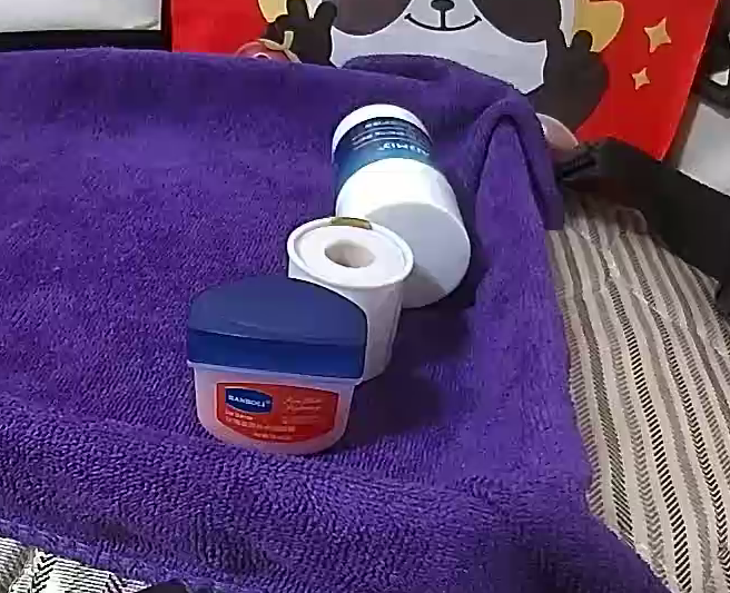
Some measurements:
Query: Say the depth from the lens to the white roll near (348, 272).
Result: Around 155 millimetres
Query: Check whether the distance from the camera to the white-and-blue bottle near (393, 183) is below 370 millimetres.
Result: Yes
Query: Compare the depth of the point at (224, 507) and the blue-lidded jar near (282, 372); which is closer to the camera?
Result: The point at (224, 507)
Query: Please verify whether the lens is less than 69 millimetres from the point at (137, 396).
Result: No
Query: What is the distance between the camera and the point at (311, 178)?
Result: Around 251 millimetres
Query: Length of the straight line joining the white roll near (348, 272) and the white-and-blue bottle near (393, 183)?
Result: Around 42 millimetres
